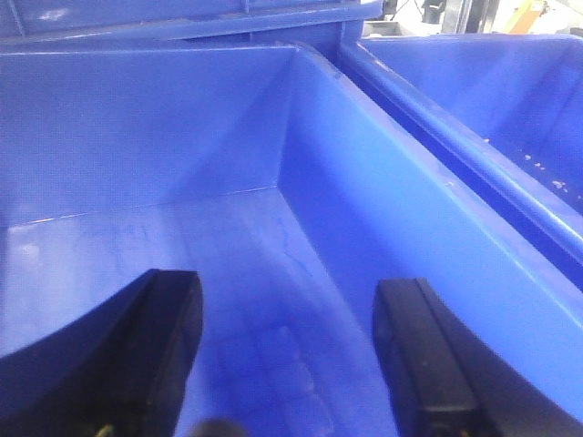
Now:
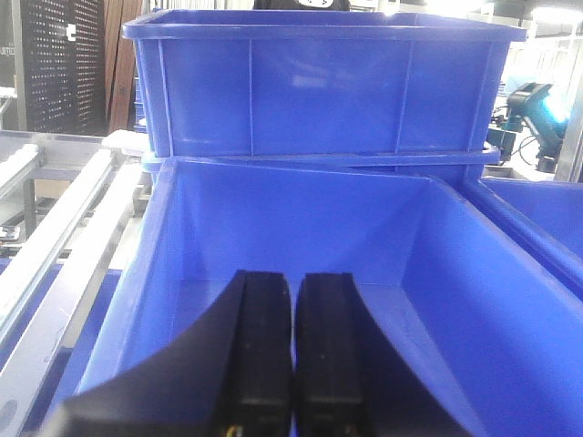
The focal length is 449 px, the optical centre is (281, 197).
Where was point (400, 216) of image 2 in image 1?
[264, 102]
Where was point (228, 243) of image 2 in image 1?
[24, 173]
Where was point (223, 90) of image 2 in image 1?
out of view
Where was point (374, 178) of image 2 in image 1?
[222, 54]
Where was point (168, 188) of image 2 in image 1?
out of view
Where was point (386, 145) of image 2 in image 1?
[232, 2]
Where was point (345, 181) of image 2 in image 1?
[181, 62]
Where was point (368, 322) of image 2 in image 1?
on the gripper
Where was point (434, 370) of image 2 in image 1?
[319, 292]
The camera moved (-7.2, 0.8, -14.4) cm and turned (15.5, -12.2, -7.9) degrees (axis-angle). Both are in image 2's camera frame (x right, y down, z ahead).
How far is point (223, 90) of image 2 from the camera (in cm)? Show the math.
In image 1: out of view, so can't triangulate
Depth by eye ~ 54.2 cm
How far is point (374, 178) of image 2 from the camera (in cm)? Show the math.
In image 1: (222, 54)
Lens distortion: small
Without the rotation = (222, 54) rotated by (-15.5, 12.2, 7.9) degrees = (330, 180)
Shift in x = 330 - 374 = -44 px
Pixels from centre = 330 - 281 = 49 px
Depth = (focal length * move right - pixels from centre * move ahead) / shift = (449 * (-7.2) - 49 * (-14.4)) / (-44) = (-3232.8 - (-705.6)) / (-44) = -2527.2 / (-44) = 57.4 cm
